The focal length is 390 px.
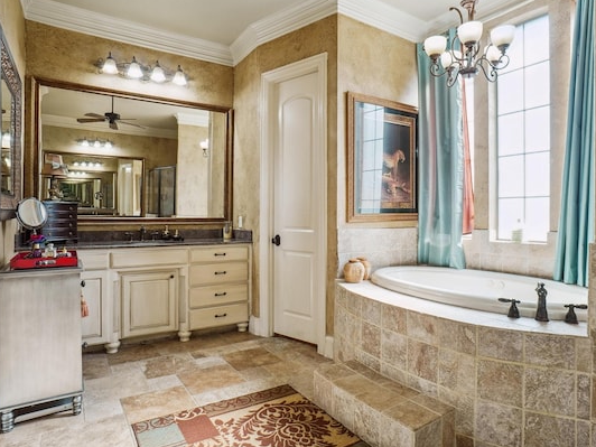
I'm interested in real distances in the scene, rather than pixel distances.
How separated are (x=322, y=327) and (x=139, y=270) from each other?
1.60 meters

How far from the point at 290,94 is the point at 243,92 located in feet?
2.31

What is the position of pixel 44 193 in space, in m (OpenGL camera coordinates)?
(-2.12, 0.25, -3.30)

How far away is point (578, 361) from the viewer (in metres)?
1.54

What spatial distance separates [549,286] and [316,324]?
5.65ft

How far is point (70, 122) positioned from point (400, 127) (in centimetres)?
291

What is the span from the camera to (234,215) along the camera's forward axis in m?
4.02

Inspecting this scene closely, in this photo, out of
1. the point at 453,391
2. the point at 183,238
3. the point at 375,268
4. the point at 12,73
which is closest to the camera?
the point at 453,391

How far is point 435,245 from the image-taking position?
132 inches

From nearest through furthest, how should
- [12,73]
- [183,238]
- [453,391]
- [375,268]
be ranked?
1. [453,391]
2. [12,73]
3. [375,268]
4. [183,238]

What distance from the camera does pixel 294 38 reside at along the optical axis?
3.31 meters

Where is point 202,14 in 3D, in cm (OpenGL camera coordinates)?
(-83, 181, -337)

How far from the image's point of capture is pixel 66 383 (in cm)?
220

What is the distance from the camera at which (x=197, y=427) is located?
208cm

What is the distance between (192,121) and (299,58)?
1.34m

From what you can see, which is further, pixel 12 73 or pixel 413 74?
pixel 413 74

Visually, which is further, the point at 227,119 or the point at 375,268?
the point at 227,119

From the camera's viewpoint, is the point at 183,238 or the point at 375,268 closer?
the point at 375,268

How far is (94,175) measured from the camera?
11.7 feet

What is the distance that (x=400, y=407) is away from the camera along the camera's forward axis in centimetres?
185

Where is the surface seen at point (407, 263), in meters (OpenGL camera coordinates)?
(0.98, -0.36, -3.44)

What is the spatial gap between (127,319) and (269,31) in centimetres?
278

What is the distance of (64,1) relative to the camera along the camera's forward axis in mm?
3221
